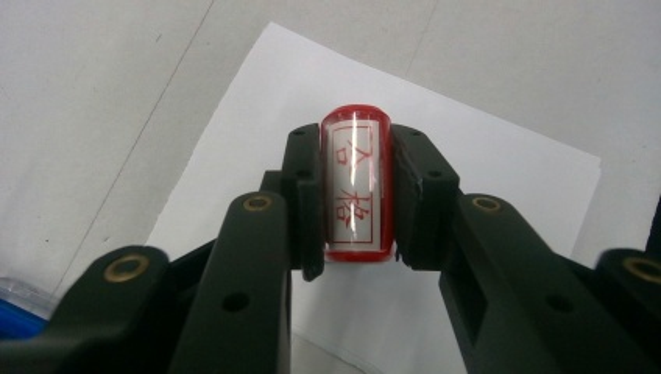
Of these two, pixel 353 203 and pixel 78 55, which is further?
pixel 78 55

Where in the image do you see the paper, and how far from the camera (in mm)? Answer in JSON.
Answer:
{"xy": [484, 179], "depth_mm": 133}

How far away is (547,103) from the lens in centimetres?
13.8

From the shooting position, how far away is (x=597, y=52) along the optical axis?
0.142m

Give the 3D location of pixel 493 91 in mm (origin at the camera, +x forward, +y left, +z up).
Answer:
(139, -67, 40)

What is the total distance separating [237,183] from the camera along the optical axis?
0.438 ft

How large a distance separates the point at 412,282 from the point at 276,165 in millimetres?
68

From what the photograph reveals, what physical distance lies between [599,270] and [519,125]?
3.44 inches

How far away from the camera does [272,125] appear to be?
13.7 centimetres

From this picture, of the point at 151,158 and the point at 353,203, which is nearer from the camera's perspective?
the point at 353,203

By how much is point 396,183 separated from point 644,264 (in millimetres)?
57

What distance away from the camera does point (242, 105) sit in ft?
0.456

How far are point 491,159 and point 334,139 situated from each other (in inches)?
2.72

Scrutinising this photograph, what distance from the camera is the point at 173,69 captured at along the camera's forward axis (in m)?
0.143

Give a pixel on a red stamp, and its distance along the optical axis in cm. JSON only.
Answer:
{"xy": [356, 187], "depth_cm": 10.2}

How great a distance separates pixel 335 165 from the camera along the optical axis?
104 mm

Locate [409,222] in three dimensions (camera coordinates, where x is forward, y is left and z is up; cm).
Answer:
(8.9, -2.1, -0.9)

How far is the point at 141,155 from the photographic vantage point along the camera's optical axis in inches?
5.42

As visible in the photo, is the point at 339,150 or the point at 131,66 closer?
the point at 339,150
